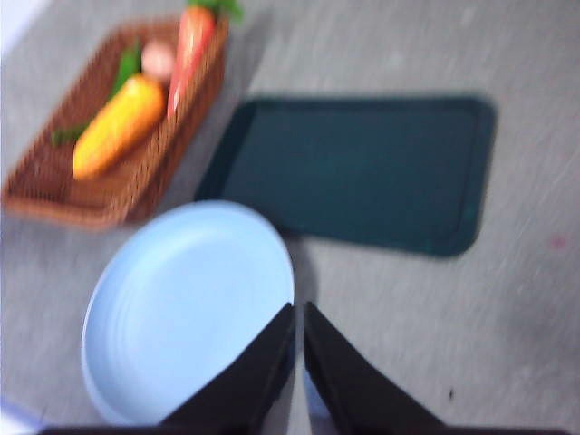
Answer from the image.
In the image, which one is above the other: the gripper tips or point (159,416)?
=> The gripper tips
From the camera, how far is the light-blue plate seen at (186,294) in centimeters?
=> Roughly 38 centimetres
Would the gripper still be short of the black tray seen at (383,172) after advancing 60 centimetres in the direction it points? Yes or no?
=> No
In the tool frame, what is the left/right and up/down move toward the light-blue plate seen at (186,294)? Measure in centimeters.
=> Left 10 centimetres and down 13 centimetres
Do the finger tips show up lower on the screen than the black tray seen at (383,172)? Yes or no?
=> Yes
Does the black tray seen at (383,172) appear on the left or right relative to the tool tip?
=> Right
